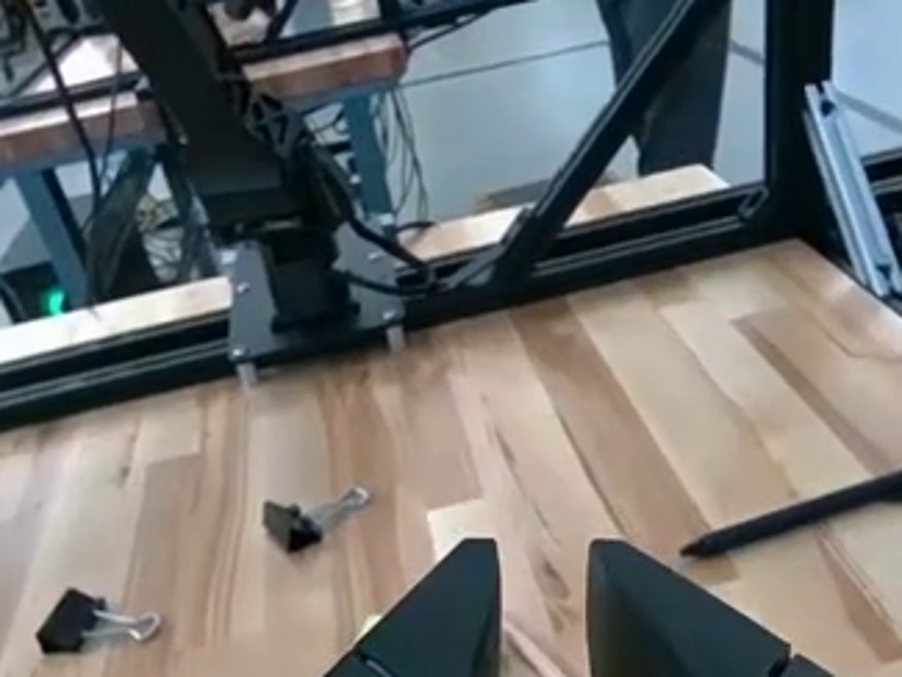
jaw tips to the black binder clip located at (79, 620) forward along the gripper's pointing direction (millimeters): 295
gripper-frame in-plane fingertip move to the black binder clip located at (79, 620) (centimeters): left 21.3, then down 19.0
